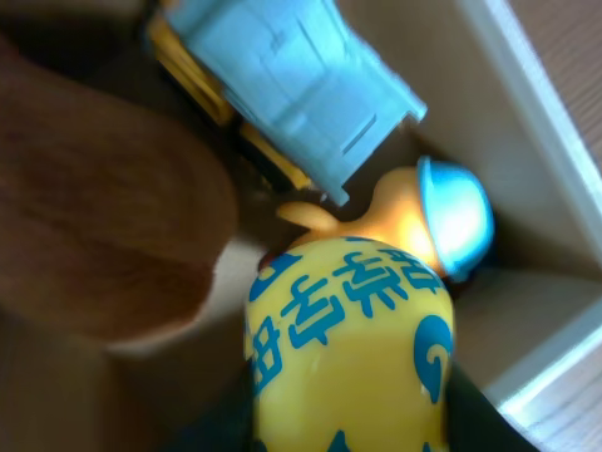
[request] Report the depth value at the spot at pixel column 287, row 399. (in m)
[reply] around 0.071 meters
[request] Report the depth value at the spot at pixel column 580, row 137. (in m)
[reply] around 0.215 meters
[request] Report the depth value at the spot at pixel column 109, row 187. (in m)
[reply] around 0.112 meters
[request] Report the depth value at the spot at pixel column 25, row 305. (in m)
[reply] around 0.113 meters
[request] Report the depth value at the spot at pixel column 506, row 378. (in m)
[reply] around 0.116 meters
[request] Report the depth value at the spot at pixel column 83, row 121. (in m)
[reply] around 0.114 meters
